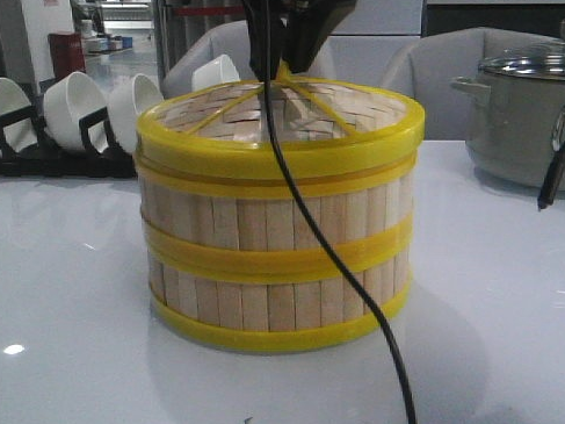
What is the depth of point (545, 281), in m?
0.507
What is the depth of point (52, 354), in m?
0.406
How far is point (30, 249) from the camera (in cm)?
57.3
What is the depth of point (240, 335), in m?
0.396
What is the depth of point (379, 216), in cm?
39.5
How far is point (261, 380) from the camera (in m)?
0.380
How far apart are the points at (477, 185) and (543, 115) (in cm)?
12.7
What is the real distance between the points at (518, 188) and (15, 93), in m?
0.709
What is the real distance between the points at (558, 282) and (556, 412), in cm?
18.1
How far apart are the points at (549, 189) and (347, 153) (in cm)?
13.1
